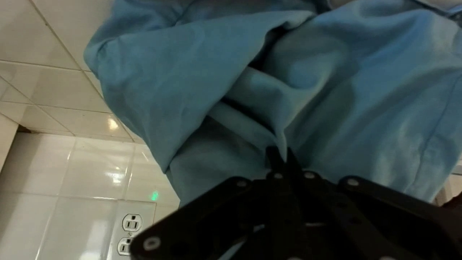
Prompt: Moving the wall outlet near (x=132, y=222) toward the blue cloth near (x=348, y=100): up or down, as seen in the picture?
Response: up

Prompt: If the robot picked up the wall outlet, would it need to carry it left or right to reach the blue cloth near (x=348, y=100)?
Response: right

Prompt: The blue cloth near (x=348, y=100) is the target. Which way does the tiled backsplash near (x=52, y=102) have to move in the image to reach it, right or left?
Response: right

